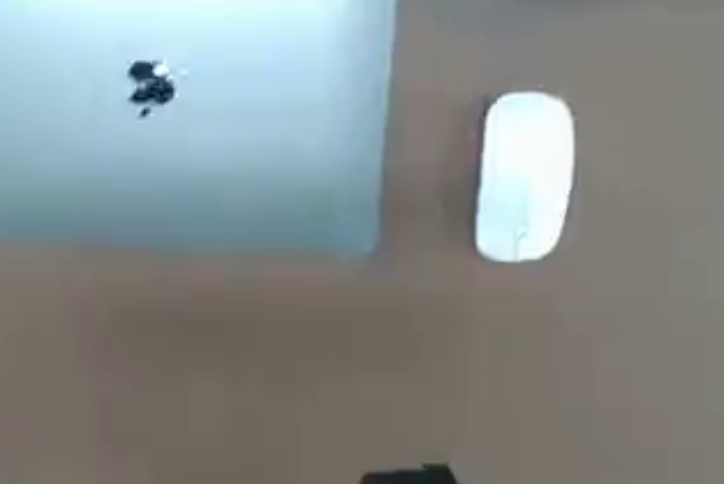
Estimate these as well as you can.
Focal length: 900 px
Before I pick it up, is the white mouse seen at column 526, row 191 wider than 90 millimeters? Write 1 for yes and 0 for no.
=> 0
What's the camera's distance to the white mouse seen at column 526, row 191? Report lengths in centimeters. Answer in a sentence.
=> The depth of the white mouse seen at column 526, row 191 is 58.5 centimeters.
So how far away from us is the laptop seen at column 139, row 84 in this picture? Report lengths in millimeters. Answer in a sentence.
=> The distance between the lens and the laptop seen at column 139, row 84 is 577 millimeters.
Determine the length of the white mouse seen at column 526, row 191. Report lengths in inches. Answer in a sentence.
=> Along its longest axis, the white mouse seen at column 526, row 191 measures 4.3 inches.
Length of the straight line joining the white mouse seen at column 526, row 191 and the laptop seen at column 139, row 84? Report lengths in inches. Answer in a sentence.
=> The laptop seen at column 139, row 84 lies at a distance from the white mouse seen at column 526, row 191 of about 10.3 inches.
